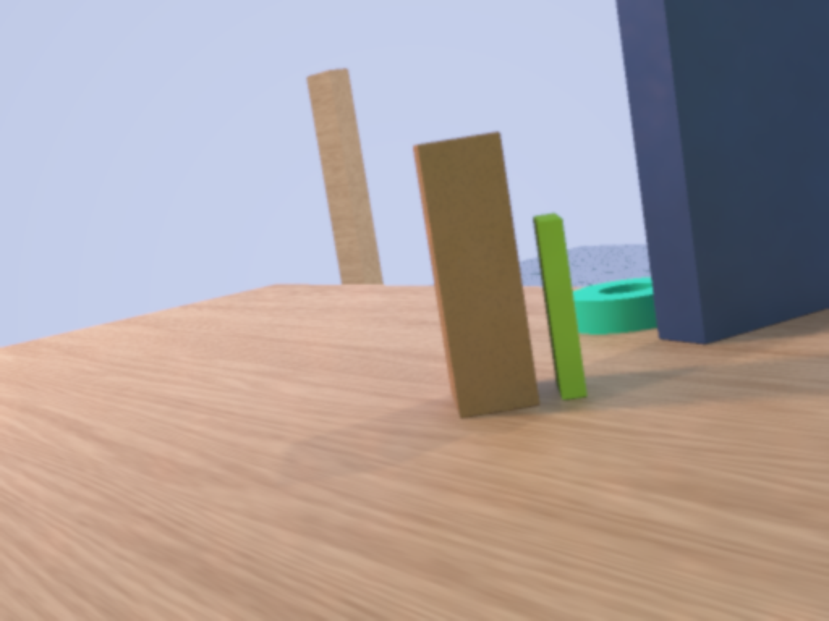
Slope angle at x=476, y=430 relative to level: 0 deg
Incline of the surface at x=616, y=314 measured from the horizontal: 90 deg
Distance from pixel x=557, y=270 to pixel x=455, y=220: 1.9 in
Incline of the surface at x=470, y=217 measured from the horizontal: 90 deg
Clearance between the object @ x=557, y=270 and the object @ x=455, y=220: 0.4 in
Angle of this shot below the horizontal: 8 deg
